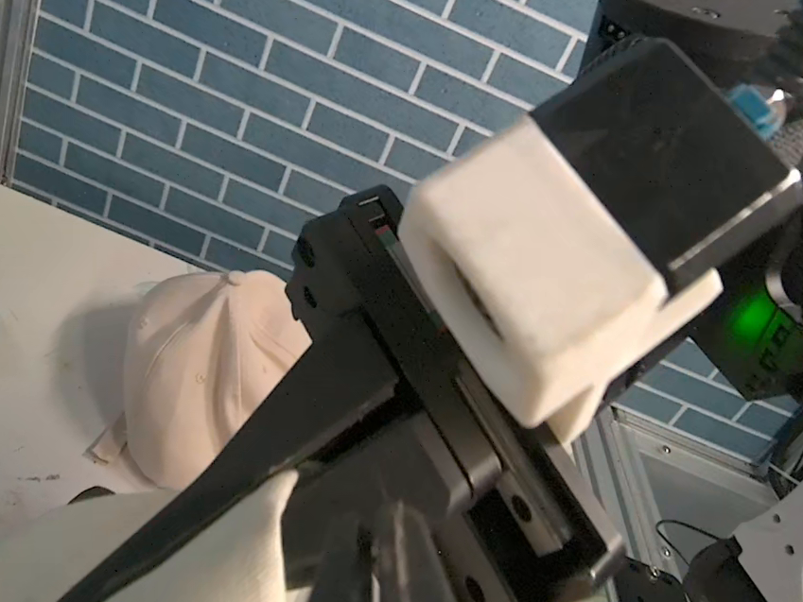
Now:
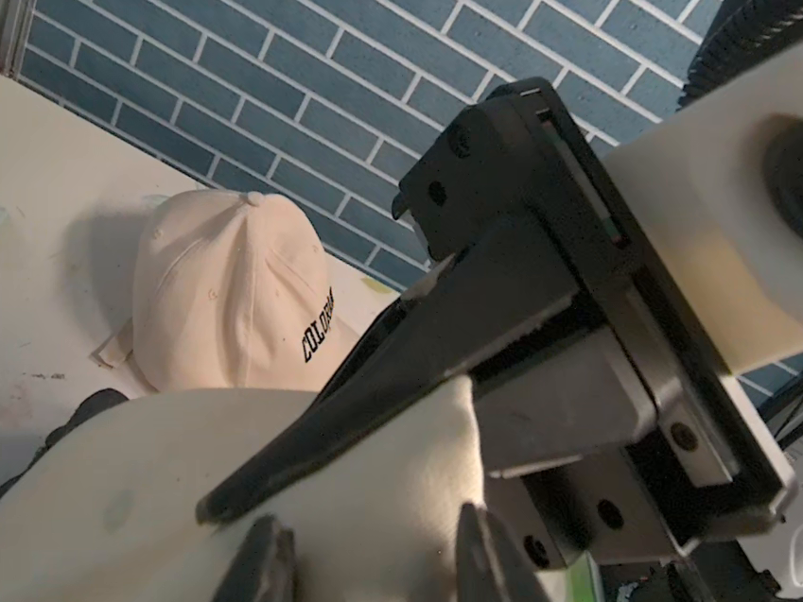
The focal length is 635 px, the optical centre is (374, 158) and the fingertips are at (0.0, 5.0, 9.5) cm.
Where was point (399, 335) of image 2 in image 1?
[243, 436]
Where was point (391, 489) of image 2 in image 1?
[213, 582]
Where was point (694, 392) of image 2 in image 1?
[527, 464]
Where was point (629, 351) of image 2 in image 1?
[445, 433]
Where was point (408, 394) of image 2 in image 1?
[236, 492]
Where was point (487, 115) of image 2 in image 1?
[326, 227]
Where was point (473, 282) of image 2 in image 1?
[306, 382]
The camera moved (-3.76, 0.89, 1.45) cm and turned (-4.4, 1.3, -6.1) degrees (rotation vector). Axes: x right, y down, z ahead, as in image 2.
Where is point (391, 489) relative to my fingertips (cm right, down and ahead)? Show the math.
Match in image 1: (213, 582)
Lens distortion: small
Corrected for the turn = (213, 582) rotated by (4.4, -1.3, 6.1) degrees = (165, 498)
Parallax in x = 165 - 391 = -226 px
Pixels from centre = 165 - 374 = -209 px
Depth = (focal length · move right - pixels from centre · move ahead) / parallax = (635 · (-3.76) - (-209) · 1.45) / (-226) = (-2387.6 - (-303.05)) / (-226) = -2084.55 / (-226) = 9.2 cm
Right of the camera ≈ 0.2 cm
Down from the camera ≈ 4.5 cm
Offset = (right, down, depth) - fingertips = (0.2, 4.5, 9.2) - (0.0, 5.0, 9.5) = (0.2, -0.5, -0.3) cm
Between the fingers? yes
